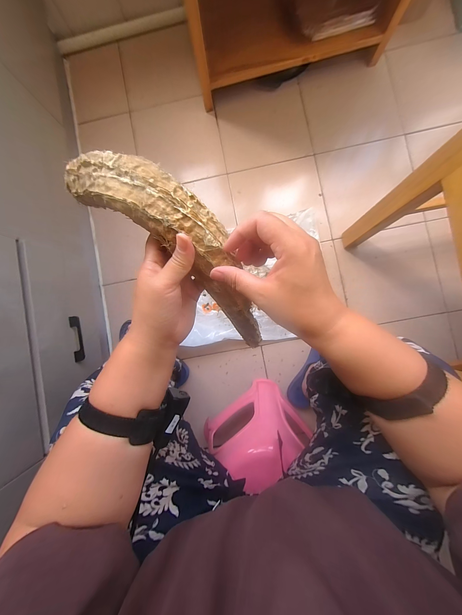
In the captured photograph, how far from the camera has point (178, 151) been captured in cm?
86.0

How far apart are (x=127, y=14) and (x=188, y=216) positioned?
1375mm

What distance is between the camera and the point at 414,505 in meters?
0.267

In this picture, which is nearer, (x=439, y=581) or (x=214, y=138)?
(x=439, y=581)

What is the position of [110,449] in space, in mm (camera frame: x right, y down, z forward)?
(-119, 140, 224)

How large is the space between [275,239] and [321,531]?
282 millimetres

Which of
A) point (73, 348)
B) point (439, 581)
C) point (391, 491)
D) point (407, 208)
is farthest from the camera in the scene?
point (73, 348)

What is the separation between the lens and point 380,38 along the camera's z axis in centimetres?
77.0

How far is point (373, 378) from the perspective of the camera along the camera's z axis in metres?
0.193

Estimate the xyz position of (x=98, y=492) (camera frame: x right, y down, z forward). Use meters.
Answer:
(-0.127, 0.179, 0.219)

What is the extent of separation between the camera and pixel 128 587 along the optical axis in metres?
0.194

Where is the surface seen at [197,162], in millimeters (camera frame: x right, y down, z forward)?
(-127, -542, 848)

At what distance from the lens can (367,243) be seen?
2.545 ft

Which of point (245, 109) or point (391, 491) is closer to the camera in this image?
point (391, 491)

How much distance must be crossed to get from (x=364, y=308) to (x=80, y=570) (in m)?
0.870

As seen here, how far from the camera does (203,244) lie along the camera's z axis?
22.3cm

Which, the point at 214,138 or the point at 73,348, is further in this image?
the point at 214,138

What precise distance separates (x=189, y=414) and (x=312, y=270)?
28.64 inches

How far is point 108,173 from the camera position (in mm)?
222

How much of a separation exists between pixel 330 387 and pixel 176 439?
10.98 inches

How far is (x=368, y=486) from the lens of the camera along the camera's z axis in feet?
0.964

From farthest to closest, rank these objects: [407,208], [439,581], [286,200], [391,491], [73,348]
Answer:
[286,200] → [73,348] → [407,208] → [391,491] → [439,581]

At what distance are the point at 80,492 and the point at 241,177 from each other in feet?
2.979
